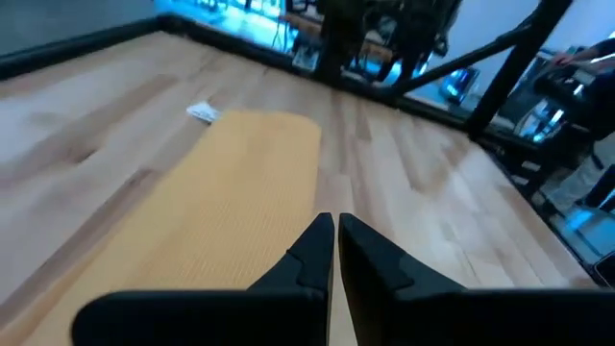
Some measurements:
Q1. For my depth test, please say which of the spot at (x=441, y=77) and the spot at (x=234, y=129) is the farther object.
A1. The spot at (x=441, y=77).

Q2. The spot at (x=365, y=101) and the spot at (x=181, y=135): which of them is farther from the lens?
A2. The spot at (x=365, y=101).

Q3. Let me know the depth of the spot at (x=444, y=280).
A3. 0.062 m.

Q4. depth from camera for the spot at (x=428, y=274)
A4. 0.064 m.

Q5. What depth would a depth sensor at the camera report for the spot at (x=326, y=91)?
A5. 0.666 m.

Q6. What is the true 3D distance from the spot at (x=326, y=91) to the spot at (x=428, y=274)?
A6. 0.635 m.

